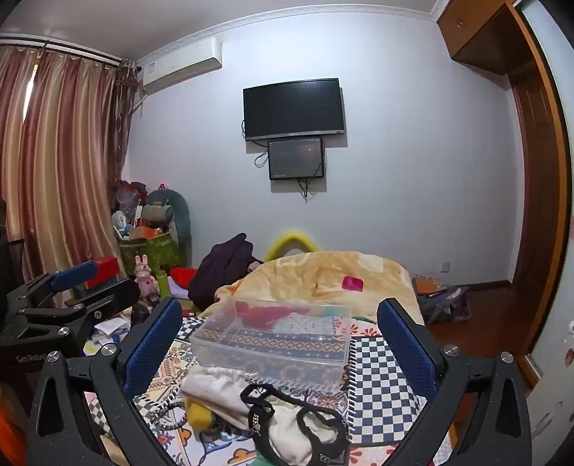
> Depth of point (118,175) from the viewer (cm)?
Its depth is about 176.5cm.
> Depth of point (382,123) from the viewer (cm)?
Its depth is about 146.6cm.
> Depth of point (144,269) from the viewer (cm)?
Its depth is about 107.8cm.
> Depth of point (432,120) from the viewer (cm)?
Its depth is about 137.3cm.
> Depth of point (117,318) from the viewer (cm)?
Its depth is about 77.6cm.
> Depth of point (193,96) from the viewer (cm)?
Its depth is about 166.4cm.
